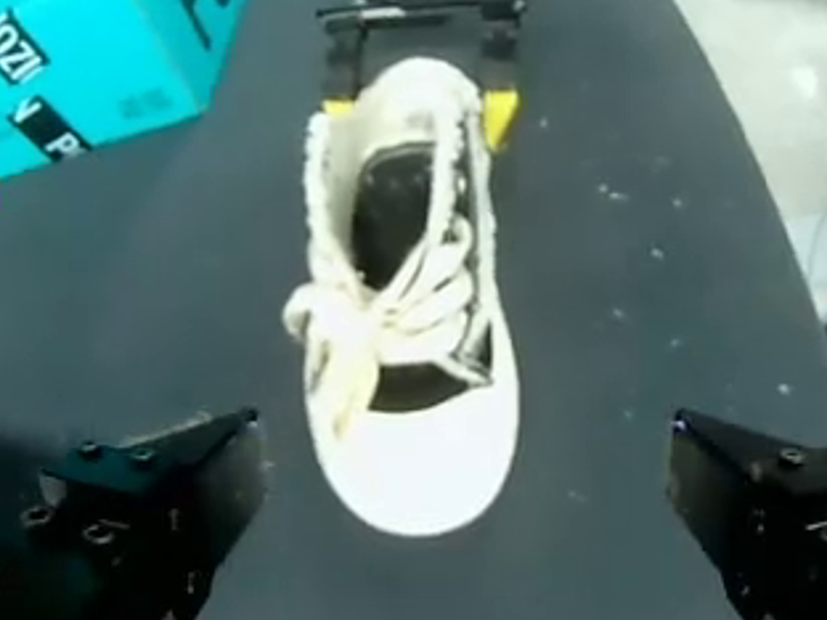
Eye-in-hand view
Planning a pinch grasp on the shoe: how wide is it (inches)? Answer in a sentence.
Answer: The estimated width of the shoe is 3.5 in.
